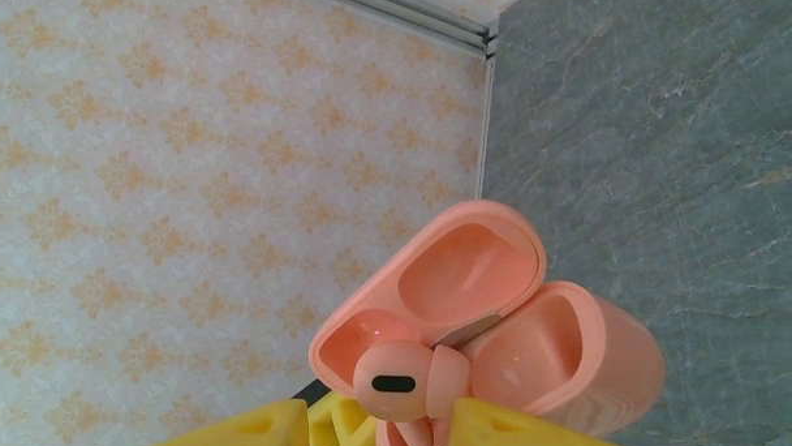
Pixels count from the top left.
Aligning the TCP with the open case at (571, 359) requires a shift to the right.
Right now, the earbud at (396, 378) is 0.9 cm from the gripper tips.
